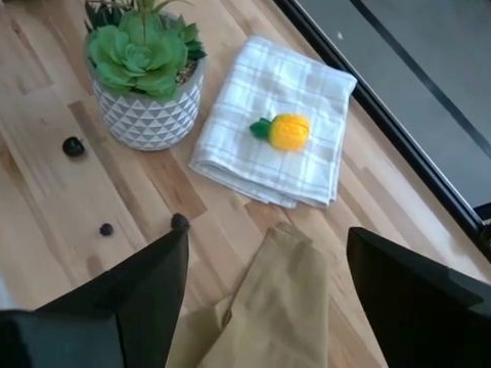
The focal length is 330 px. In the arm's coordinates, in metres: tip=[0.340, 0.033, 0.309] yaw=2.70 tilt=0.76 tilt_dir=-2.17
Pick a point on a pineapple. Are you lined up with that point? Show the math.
Pineapple: pixel (287, 131)
Going straight down, the gripper lands at: (210, 298)
Error right in the image ≈ 0.090 m
Error up in the image ≈ 0.206 m
Image right, in the arm's axes = (cos(yaw), sin(yaw)) = (cos(2.70), sin(2.70)) = (-0.904, 0.427)
Image up, in the arm's axes = (-sin(yaw), cos(yaw)) = (-0.427, -0.904)
Move = error right * image right + error up * image up = 0.090 * (-0.904, 0.427) + 0.206 * (-0.427, -0.904) = (-0.169, -0.148) m
Target = tip + move = (0.340, 0.033) + (-0.169, -0.148) = (0.171, -0.115) m
Length of the move = sqrt((-0.169)^2 + (-0.148)^2) = 0.225 m
Lined up (within 0.02 m)? 0.225 >= 0.02, so no
